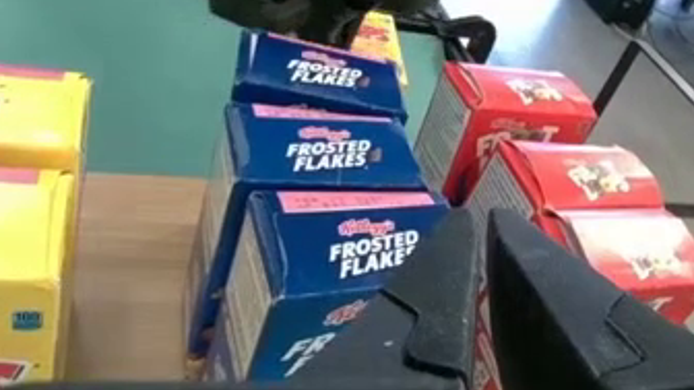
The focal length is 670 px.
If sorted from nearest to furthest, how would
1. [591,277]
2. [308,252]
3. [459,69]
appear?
[591,277] → [308,252] → [459,69]

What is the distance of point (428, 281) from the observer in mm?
79

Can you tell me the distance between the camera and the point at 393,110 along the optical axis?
277 mm

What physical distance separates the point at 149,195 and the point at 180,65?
0.174 m

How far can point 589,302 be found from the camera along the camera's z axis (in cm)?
7.1

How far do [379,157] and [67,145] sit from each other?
10.1 centimetres

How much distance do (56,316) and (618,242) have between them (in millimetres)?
189

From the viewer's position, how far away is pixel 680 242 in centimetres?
26.2

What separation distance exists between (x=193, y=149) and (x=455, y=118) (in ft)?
0.687

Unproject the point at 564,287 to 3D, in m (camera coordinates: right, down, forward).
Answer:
(0.025, 0.010, 0.075)

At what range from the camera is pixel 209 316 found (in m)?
0.267

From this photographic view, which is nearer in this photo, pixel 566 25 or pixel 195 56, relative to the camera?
pixel 195 56

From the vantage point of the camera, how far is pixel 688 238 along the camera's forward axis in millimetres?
266

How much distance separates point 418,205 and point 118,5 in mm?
414

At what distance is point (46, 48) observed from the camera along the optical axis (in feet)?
1.610

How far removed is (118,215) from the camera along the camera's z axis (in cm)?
36.1

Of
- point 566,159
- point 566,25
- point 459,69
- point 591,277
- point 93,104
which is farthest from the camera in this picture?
point 566,25

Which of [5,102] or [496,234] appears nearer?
[496,234]

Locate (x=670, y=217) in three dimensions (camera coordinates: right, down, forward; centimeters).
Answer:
(13.5, 1.0, 27.0)

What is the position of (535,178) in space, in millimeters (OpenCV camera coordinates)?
(78, -7, 269)

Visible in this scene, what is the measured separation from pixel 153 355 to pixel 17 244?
141mm

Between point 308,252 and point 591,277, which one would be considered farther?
point 308,252

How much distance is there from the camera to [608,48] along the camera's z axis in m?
2.905
